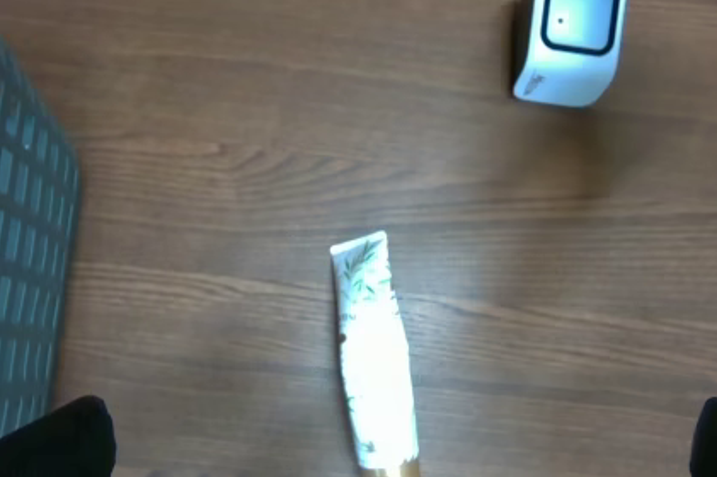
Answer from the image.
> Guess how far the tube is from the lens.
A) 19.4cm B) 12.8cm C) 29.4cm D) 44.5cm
D)
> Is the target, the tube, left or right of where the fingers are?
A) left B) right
A)
